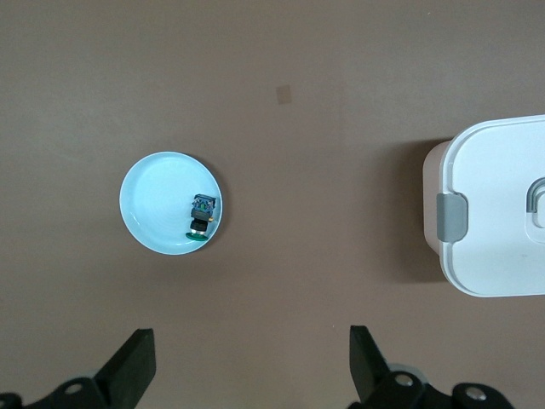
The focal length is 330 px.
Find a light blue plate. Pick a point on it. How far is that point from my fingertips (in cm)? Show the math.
Where the fingertips would meet: at (254, 332), depth ≈ 16.4 cm
Light blue plate: at (159, 187), depth ≈ 59.4 cm
Forward = object depth − fingertip depth = 59.4 − 16.4 = 43.0 cm
Right of the fingertips ≈ -19.8 cm
Down from the fingertips ≈ -9.9 cm
Distance = √(forward² + right² + down²) = √(43.0² + (-19.8)² + (-9.9)²) = 48.4 cm
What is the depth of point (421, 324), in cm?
61.3
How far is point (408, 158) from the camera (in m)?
0.565
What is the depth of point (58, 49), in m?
0.565
